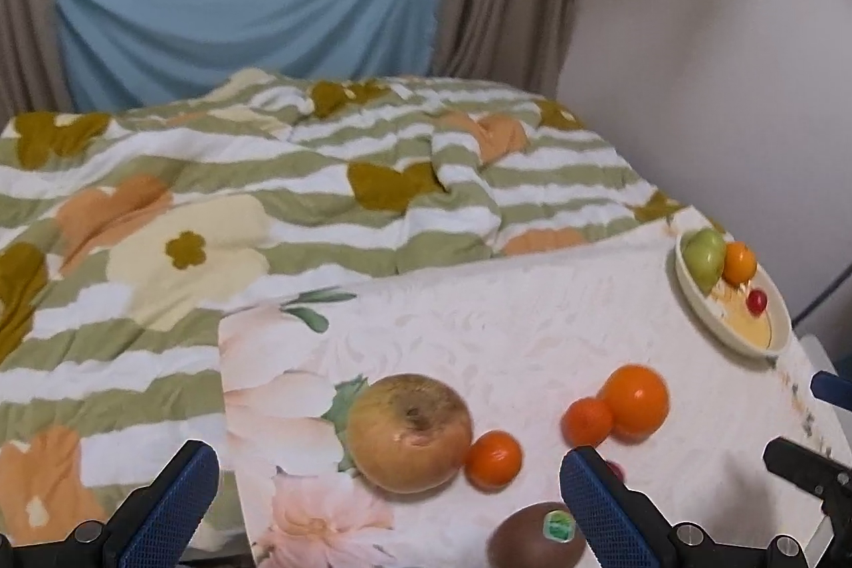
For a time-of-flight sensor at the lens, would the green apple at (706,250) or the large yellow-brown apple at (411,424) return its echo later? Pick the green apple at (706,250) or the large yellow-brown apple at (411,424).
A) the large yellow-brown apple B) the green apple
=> B)
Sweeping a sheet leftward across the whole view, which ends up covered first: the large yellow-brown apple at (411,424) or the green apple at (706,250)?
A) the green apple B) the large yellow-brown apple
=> A)
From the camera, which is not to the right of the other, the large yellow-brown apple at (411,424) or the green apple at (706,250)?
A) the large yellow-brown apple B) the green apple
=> A)
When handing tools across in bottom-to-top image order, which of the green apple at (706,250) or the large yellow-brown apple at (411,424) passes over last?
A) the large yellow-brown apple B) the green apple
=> B)
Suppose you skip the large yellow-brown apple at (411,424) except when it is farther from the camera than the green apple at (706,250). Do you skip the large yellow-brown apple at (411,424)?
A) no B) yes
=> B)
